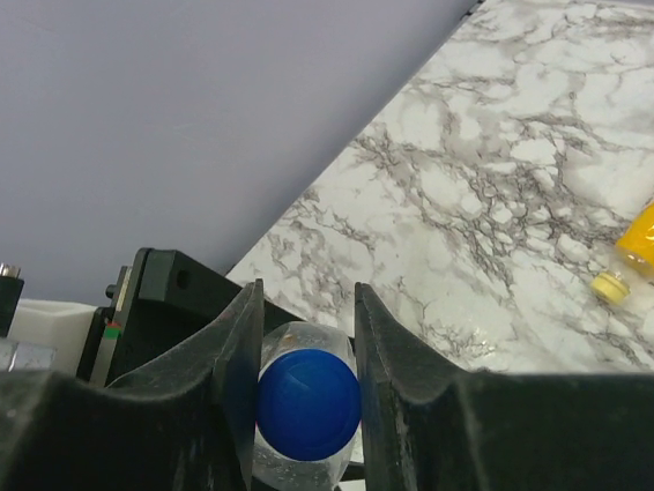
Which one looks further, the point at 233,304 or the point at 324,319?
the point at 324,319

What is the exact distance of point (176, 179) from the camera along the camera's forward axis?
0.65m

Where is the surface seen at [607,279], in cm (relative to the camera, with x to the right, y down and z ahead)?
(26.9, 3.2, 42.9)

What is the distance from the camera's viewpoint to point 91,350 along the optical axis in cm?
16.7

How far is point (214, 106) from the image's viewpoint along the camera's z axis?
62.5cm

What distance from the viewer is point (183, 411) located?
6.9 cm

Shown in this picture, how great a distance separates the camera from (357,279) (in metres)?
0.61

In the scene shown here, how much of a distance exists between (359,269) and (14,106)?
17.69 inches

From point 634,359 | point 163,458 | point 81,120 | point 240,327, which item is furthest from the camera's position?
point 81,120

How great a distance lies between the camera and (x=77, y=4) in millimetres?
481

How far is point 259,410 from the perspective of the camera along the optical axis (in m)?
0.12

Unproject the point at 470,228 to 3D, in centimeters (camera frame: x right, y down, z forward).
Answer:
(18.0, -2.2, 56.5)

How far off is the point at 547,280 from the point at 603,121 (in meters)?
0.22

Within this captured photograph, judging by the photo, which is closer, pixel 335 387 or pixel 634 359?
pixel 335 387

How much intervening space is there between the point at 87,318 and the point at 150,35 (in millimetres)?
479

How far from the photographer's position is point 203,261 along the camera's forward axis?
0.74 meters

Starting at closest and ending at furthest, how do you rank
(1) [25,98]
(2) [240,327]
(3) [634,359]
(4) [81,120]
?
(2) [240,327], (3) [634,359], (1) [25,98], (4) [81,120]

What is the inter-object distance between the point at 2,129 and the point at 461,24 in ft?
2.24

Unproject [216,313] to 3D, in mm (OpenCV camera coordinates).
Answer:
(-47, 29, 194)

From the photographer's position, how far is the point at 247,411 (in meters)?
0.11

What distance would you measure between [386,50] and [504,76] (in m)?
0.20

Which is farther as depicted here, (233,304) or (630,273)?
(630,273)

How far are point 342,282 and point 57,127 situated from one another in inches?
15.72
